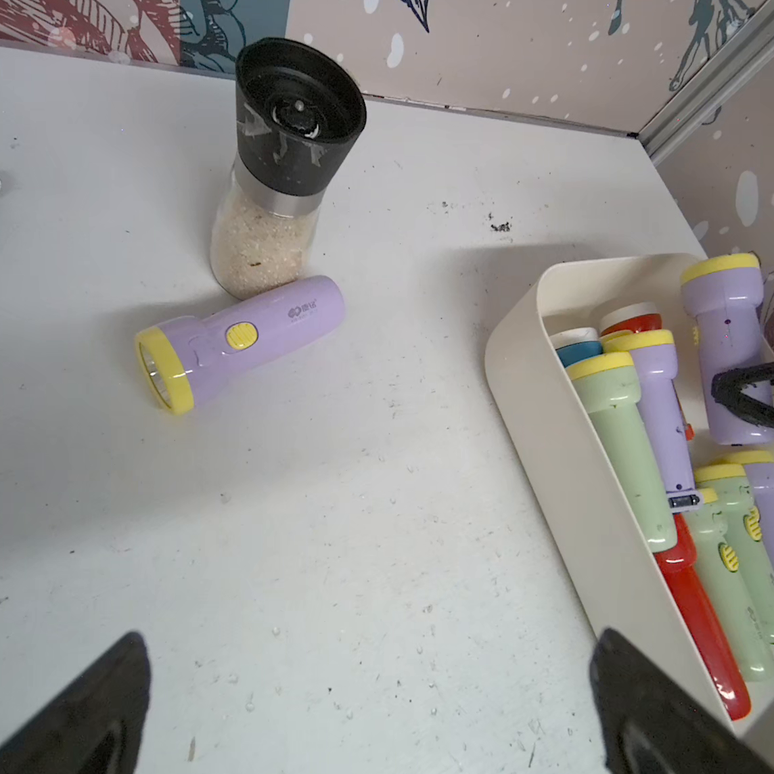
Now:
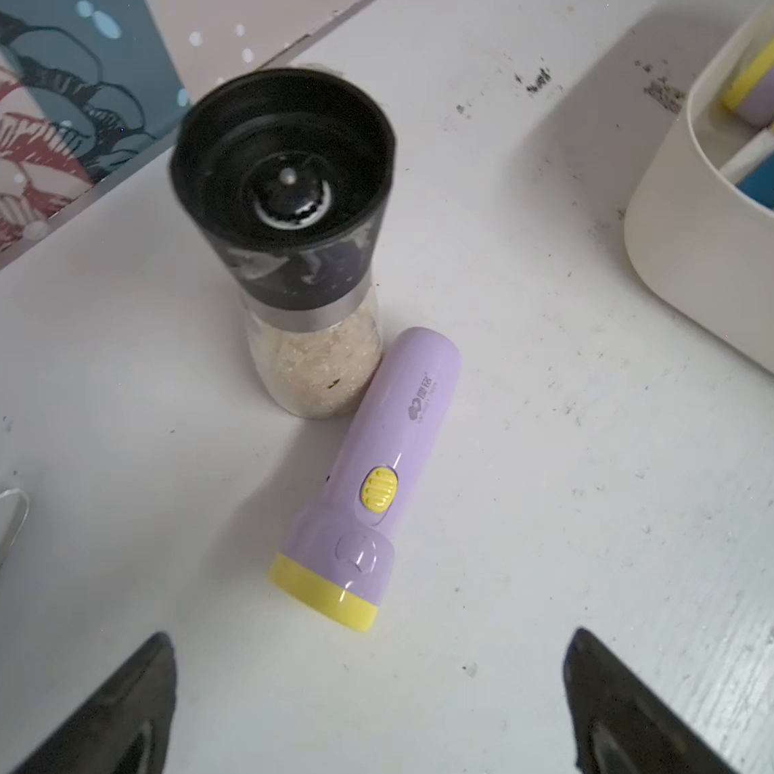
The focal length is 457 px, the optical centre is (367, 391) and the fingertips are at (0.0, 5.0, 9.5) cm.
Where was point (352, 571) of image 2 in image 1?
[196, 365]
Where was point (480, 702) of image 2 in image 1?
[217, 520]
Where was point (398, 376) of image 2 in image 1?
[296, 290]
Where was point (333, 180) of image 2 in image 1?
[322, 127]
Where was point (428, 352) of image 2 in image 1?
[325, 291]
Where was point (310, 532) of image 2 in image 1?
[182, 326]
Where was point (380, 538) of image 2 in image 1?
[225, 364]
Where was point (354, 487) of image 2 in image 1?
[226, 323]
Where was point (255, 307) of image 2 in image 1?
[237, 166]
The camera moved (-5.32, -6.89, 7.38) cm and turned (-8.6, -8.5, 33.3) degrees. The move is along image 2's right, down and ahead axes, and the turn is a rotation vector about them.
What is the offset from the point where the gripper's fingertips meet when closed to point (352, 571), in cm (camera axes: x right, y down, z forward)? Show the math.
Same point in image 1: (196, 365)
Lens distortion: small
Corrected for the turn = (196, 365) rotated by (8.6, 8.5, -33.3) degrees = (260, 378)
Disparity in y = 378 - 571 = -193 px
Pixels from centre = 378 - 391 = -13 px
Depth = (focal length * move down - pixels from centre * move ahead) / disparity = (457 * (-6.89) - (-13) * 7.38) / (-193) = (-3148.73 - (-95.94)) / (-193) = -3052.79 / (-193) = 15.8 cm
Right of the camera ~ -0.5 cm
Down from the camera ~ 5.8 cm
From the fingertips = (right, down, depth) - fingertips = (-0.5, 5.8, 15.8) - (0.0, 5.0, 9.5) = (-0.5, 0.8, 6.3) cm
Would the fingertips close on that exact spot? no
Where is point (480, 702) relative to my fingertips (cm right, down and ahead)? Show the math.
Same point in image 1: (217, 520)
Lens distortion: small
Corrected for the turn = (217, 520) rotated by (8.6, 8.5, -33.3) degrees = (360, 488)
Disparity in y = 488 - 702 = -214 px
Pixels from centre = 488 - 391 = 97 px
Depth = (focal length * move down - pixels from centre * move ahead) / disparity = (457 * (-6.89) - 97 * 7.38) / (-214) = (-3148.73 - 715.86) / (-214) = -3864.59 / (-214) = 18.1 cm
Right of the camera ~ 4.5 cm
Down from the camera ~ 11.6 cm
From the fingertips = (right, down, depth) - fingertips = (4.5, 11.6, 18.1) - (0.0, 5.0, 9.5) = (4.5, 6.6, 8.6) cm
Would the fingertips close on that exact spot? no
